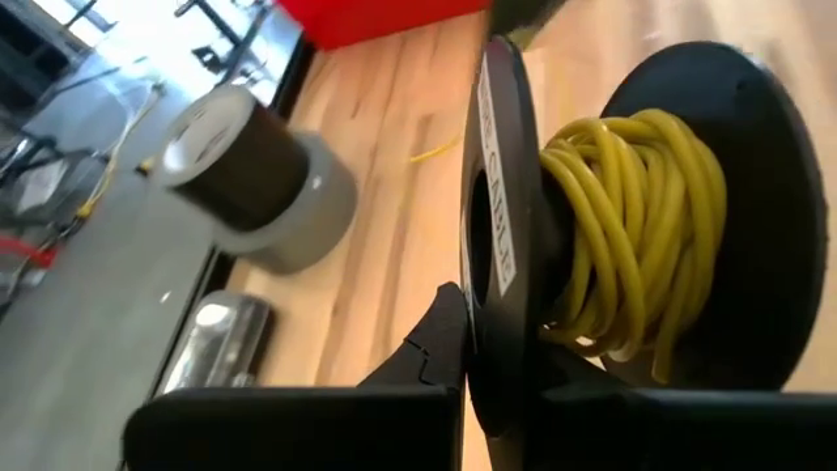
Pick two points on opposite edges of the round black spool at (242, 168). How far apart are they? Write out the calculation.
Actual size ≈ 11.8 cm
Edge pixels: (186, 119), (286, 207)
Size in the image = sqrt((286 - 186)^2 + (207 - 119)^2) = 133 px
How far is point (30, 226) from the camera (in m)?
2.654
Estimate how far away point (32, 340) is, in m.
2.075
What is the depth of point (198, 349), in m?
0.349
